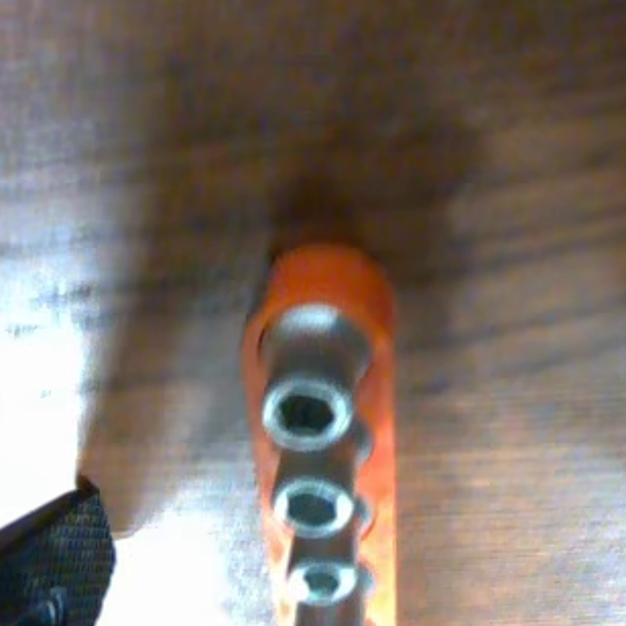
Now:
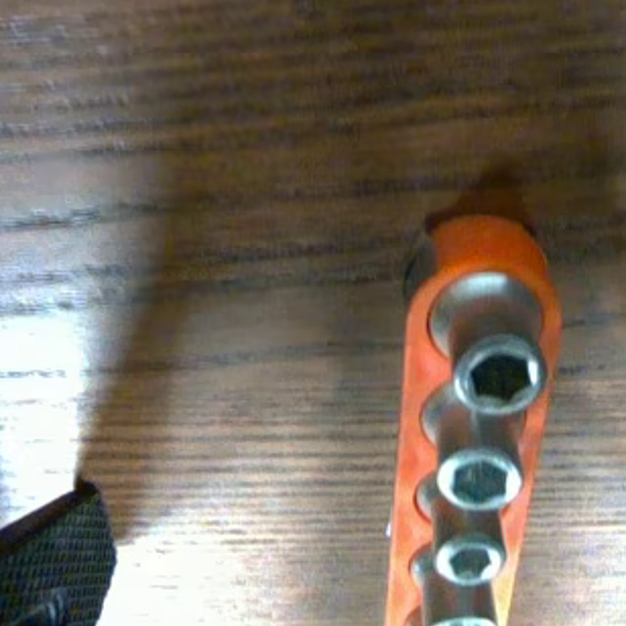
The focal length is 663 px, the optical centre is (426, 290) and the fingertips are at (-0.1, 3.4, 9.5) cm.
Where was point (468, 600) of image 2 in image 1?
[331, 616]
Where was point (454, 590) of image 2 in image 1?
[316, 607]
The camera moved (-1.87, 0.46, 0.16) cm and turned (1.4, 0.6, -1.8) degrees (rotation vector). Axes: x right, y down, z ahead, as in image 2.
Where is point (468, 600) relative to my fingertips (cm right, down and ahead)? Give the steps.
Match in image 1: (331, 616)
Lens distortion: small
Without the rotation = (331, 616) rotated by (-1.4, -0.6, 1.8) degrees = (312, 634)
Shift in x = 312 - 468 = -156 px
Pixels from centre = 312 - 426 = -114 px
Depth = (focal length × move right - pixels from centre × move ahead) / shift = (663 × (-1.87) - (-114) × 0.16) / (-156) = (-1239.81 - (-18.24)) / (-156) = -1221.57 / (-156) = 7.8 cm
Right of the camera = (x - centre x) × depth / focal length = (468 - 426) × 7.8 / 663 = 0.5 cm
Down from the camera = (y - centre y) × depth / focal length = (600 - 290) × 7.8 / 663 = 3.6 cm
Offset = (right, down, depth) - fingertips = (0.5, 3.6, 7.8) - (-0.1, 3.4, 9.5) = (0.6, 0.2, -1.7) cm
Would closing now pinch that exact spot? yes
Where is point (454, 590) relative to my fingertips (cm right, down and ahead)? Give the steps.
Match in image 1: (316, 607)
Lens distortion: small
Without the rotation = (316, 607) rotated by (-1.4, -0.6, 1.8) degrees = (297, 624)
Shift in x = 297 - 454 = -157 px
Pixels from centre = 297 - 426 = -129 px
Depth = (focal length × move right - pixels from centre × move ahead) / shift = (663 × (-1.87) - (-129) × 0.16) / (-157) = (-1239.81 - (-20.64)) / (-157) = -1219.17 / (-157) = 7.8 cm
Right of the camera = (x - centre x) × depth / focal length = (454 - 426) × 7.8 / 663 = 0.3 cm
Down from the camera = (y - centre y) × depth / focal length = (590 - 290) × 7.8 / 663 = 3.5 cm
Offset = (right, down, depth) - fingertips = (0.3, 3.5, 7.8) - (-0.1, 3.4, 9.5) = (0.4, 0.1, -1.7) cm
Would closing now pinch that exact spot? yes
